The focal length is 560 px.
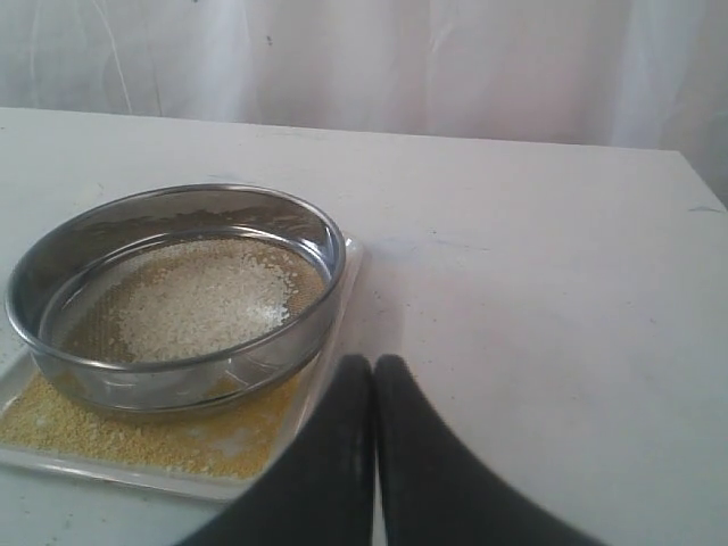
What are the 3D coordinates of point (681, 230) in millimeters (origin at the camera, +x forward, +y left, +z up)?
(505, -285, 18)

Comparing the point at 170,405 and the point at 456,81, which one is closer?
the point at 170,405

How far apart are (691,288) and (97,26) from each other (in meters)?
0.787

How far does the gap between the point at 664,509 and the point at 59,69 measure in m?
0.899

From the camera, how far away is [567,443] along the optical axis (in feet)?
1.023

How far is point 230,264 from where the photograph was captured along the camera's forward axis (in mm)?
437

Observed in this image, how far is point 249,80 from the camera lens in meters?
0.766

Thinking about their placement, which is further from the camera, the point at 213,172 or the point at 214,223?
the point at 213,172

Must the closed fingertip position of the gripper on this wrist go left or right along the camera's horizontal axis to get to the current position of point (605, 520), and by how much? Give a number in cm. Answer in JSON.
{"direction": "right", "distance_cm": 11.6}

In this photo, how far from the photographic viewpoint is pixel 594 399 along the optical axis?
0.338 meters

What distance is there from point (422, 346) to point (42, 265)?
25.6cm

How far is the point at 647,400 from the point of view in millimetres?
337

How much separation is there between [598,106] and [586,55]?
0.211 ft

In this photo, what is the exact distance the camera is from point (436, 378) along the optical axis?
1.153 ft

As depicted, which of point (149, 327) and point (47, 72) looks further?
point (47, 72)

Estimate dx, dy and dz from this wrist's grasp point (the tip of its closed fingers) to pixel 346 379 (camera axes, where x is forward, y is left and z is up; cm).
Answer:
(-1.6, 0.5, 1.0)

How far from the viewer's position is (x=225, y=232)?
0.466 metres

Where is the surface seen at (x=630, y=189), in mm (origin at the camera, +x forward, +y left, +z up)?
(575, -273, 62)

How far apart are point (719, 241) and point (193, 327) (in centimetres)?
44.0

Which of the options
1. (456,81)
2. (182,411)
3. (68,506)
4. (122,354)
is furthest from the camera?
(456,81)

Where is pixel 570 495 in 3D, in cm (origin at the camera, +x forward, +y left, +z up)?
(28.5, -10.5, -12.3)

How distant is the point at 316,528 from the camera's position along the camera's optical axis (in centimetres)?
6.2

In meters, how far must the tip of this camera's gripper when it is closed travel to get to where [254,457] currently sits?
0.202

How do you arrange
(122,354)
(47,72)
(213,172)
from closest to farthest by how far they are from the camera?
(122,354), (213,172), (47,72)

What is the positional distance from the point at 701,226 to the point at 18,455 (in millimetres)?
548

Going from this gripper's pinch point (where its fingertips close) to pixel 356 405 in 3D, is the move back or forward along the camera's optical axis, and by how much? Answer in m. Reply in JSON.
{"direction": "back", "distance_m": 0.026}

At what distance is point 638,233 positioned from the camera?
0.501 m
